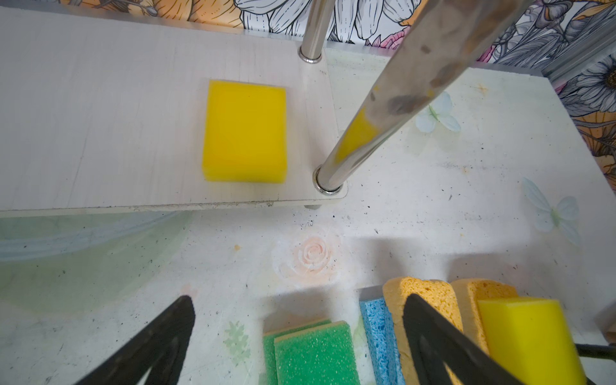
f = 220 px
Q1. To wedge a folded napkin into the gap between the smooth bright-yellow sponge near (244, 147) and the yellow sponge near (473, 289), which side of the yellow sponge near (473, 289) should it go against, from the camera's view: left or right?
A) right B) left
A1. B)

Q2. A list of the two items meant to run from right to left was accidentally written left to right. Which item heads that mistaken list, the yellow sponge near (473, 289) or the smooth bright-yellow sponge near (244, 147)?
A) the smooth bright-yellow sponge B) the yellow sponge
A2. A)

